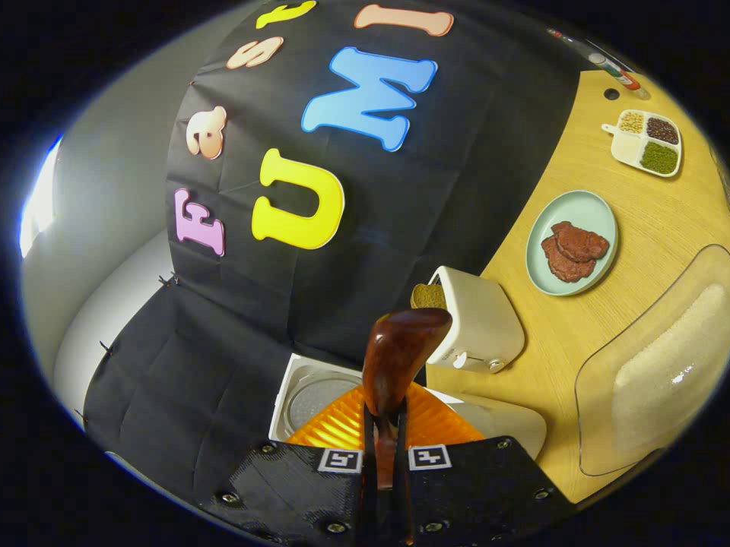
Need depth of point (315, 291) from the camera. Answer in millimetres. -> 835 mm
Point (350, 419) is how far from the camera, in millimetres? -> 90 mm
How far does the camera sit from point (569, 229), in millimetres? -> 301 mm
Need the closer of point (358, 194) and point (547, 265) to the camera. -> point (547, 265)
